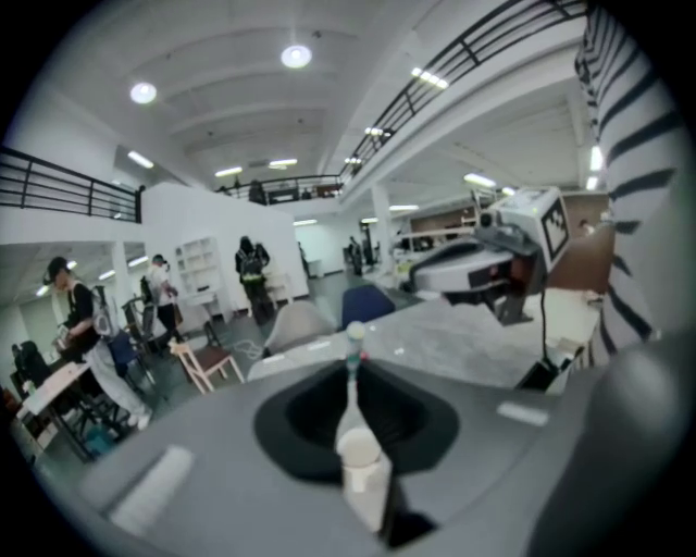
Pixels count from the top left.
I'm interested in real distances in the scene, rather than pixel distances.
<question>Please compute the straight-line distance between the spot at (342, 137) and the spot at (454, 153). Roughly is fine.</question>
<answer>About 13 feet.</answer>
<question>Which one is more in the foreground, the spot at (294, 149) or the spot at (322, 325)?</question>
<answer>The spot at (322, 325).</answer>
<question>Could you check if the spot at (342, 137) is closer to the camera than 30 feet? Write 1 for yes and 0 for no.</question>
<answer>1</answer>
